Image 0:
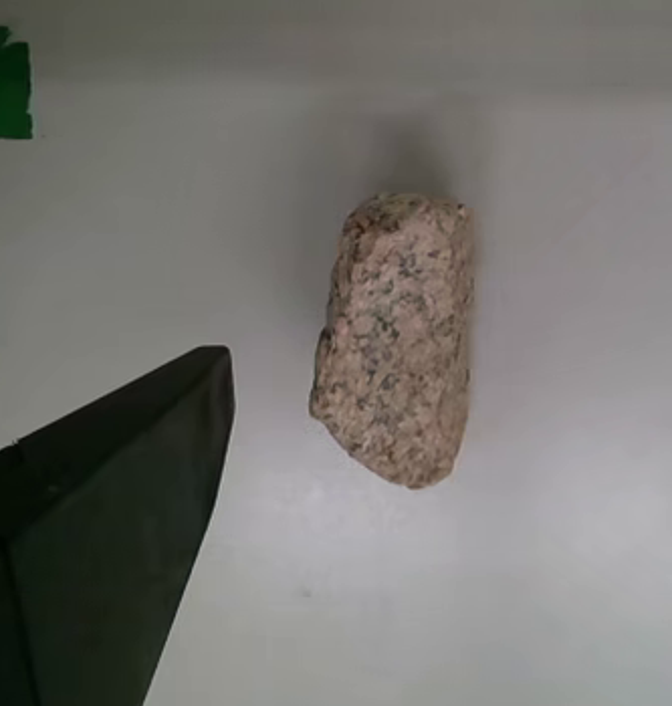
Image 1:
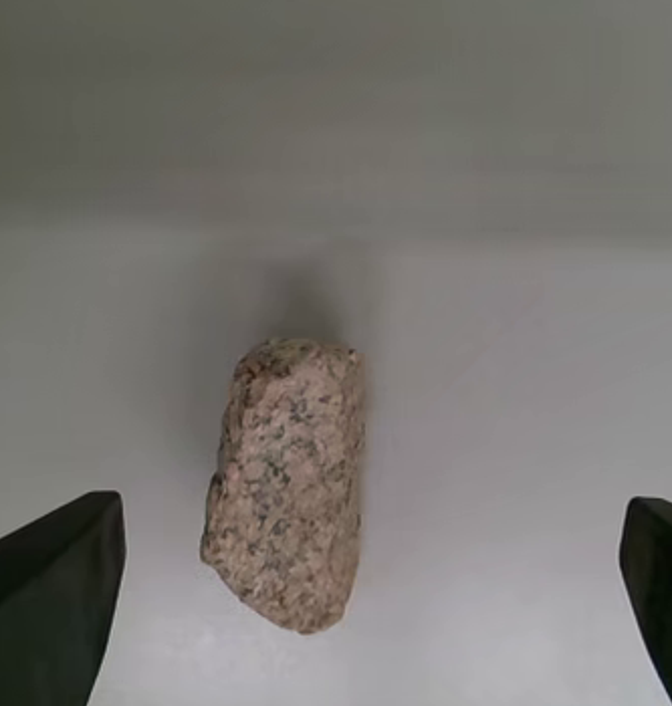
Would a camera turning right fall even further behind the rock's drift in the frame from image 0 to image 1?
yes

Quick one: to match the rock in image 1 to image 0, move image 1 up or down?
up

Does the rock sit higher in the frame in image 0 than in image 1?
yes

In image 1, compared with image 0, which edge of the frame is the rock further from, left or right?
right

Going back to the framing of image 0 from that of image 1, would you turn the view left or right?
left

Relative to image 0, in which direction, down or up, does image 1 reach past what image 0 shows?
up

